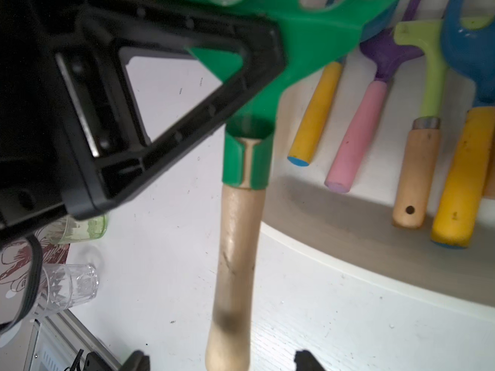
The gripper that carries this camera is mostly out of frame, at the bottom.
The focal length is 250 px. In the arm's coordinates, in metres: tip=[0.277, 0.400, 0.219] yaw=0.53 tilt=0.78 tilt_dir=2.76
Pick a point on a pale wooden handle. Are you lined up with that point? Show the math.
Pale wooden handle: pixel (233, 268)
Where the gripper would land if lowered straight down: (239, 349)
Gap right in the image ≈ 0.003 m
Gap up in the image ≈ 0.033 m
Image right, in the arm's axes = (cos(yaw), sin(yaw)) = (cos(0.53), sin(0.53)) = (0.863, 0.506)
Image up, in the arm's axes = (-sin(yaw), cos(yaw)) = (-0.506, 0.863)
Move = gap right × image right + gap up × image up = 0.003 × (0.863, 0.506) + 0.033 × (-0.506, 0.863) = (-0.014, 0.030) m
Target = tip + move = (0.277, 0.400) + (-0.014, 0.030) = (0.263, 0.430) m
Length of the move = √((-0.014)² + 0.030²) = 0.033 m
Lined up (within 0.02 m)? 0.033 ≥ 0.02, so no
